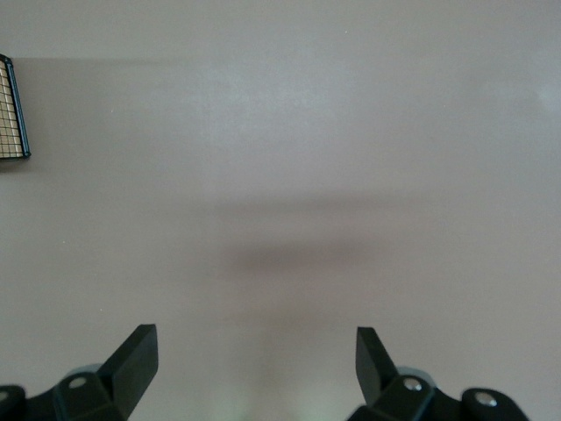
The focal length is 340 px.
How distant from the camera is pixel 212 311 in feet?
2.044

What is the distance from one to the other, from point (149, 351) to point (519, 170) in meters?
0.647

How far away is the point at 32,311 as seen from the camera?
2.035ft

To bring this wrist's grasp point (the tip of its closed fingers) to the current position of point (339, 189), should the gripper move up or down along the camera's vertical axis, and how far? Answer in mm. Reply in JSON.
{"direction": "up", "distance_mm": 99}

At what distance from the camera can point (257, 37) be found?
529 mm

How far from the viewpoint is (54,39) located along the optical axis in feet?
1.727

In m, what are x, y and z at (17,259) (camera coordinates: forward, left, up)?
(0.599, 0.473, -0.084)

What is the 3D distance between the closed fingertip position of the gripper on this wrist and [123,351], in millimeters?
62

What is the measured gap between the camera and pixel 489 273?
0.614 meters

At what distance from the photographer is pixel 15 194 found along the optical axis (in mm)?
576

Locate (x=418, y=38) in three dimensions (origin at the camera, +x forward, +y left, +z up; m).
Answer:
(0.532, -0.215, 0.275)

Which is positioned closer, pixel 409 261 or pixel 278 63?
pixel 278 63

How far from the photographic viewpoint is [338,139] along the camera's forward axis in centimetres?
56.3

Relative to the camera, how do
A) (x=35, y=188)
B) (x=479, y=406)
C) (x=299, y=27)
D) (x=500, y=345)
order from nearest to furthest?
(x=479, y=406) → (x=299, y=27) → (x=35, y=188) → (x=500, y=345)

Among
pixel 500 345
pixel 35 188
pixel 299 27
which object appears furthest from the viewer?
pixel 500 345

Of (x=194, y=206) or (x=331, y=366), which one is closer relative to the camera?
(x=194, y=206)

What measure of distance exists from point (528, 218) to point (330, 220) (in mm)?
352

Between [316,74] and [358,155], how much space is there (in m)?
0.149

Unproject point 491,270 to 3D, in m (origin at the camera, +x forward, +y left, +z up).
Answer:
(0.613, -0.380, -0.107)

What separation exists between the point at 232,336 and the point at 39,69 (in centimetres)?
55.4

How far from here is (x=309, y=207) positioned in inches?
23.06

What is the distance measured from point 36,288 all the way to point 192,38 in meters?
0.521

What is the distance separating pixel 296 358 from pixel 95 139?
1.734 feet

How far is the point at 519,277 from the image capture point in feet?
2.022

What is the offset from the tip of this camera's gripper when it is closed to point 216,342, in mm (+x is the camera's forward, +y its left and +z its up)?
(472, 115, -186)

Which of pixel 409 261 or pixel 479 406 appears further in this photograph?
pixel 409 261

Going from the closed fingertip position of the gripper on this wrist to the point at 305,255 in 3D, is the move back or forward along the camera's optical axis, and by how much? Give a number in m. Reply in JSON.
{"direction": "forward", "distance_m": 0.439}
